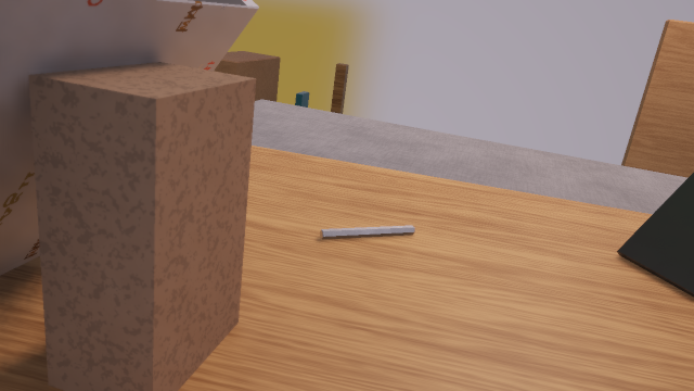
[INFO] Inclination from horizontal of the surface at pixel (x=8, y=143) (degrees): 56
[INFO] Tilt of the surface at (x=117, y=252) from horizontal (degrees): 90
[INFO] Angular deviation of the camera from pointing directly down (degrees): 71
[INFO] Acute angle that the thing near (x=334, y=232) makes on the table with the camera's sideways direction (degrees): 23
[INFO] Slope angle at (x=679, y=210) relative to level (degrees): 50
